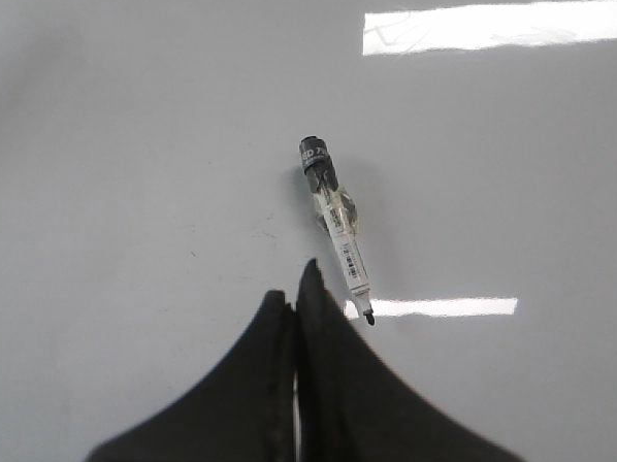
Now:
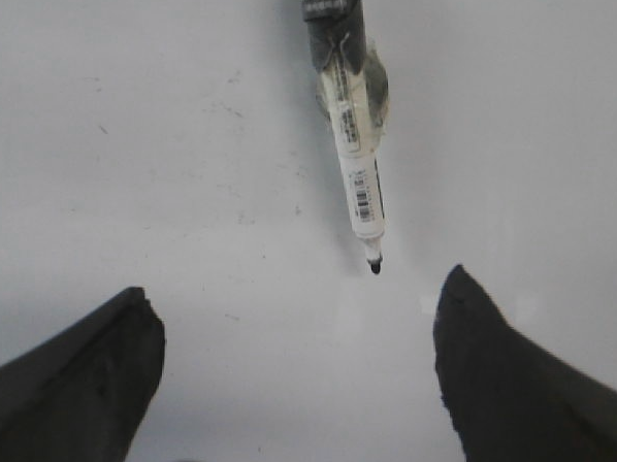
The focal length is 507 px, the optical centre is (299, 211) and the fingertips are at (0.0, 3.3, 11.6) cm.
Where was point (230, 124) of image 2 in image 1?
[268, 243]
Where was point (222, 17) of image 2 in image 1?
[262, 187]
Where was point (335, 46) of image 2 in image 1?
[321, 176]
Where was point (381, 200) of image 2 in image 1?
[363, 266]
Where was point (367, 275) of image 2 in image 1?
[366, 327]
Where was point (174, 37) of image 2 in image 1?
[236, 198]
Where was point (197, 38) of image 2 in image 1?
[249, 198]
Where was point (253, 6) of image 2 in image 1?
[278, 181]
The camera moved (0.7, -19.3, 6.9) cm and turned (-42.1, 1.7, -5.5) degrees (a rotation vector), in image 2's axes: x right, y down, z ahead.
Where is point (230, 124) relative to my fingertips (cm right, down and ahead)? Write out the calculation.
In image 1: (268, 243)
Lens distortion: small
Corrected for the turn = (268, 243) rotated by (42.1, -1.7, 5.5) degrees = (260, -198)
Disparity in y = -198 - 124 = -322 px
Pixels from centre = -198 - 211 = -409 px
Depth = (focal length * move down - pixels from centre * move ahead) / disparity = (507 * (-19.3) - (-409) * 6.9) / (-322) = (-9785.1 - (-2822.1)) / (-322) = -6963 / (-322) = 21.6 cm
Right of the camera = (x - centre x) * depth / focal length = (230 - 299) * 21.6 / 507 = -2.9 cm
Down from the camera = (y - centre y) * depth / focal length = (124 - 211) * 21.6 / 507 = -3.7 cm
From the fingertips = (right, down, depth) - fingertips = (-2.9, -3.7, 21.6) - (0.0, 3.3, 11.6) = (-2.9, -7.0, 10.0) cm
Between the fingers? no
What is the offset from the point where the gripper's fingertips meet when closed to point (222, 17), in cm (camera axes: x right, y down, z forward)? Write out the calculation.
In image 1: (262, 187)
Lens distortion: small
Corrected for the turn = (262, 187) rotated by (42.1, -1.7, 5.5) degrees = (255, -300)
Disparity in y = -300 - 17 = -317 px
Pixels from centre = -300 - 211 = -511 px
Depth = (focal length * move down - pixels from centre * move ahead) / disparity = (507 * (-19.3) - (-511) * 6.9) / (-317) = (-9785.1 - (-3525.9)) / (-317) = -6259.2 / (-317) = 19.7 cm
Right of the camera = (x - centre x) * depth / focal length = (222 - 299) * 19.7 / 507 = -3.0 cm
Down from the camera = (y - centre y) * depth / focal length = (17 - 211) * 19.7 / 507 = -7.5 cm
From the fingertips = (right, down, depth) - fingertips = (-3.0, -7.5, 19.7) - (0.0, 3.3, 11.6) = (-3.0, -10.8, 8.1) cm
Between the fingers? no
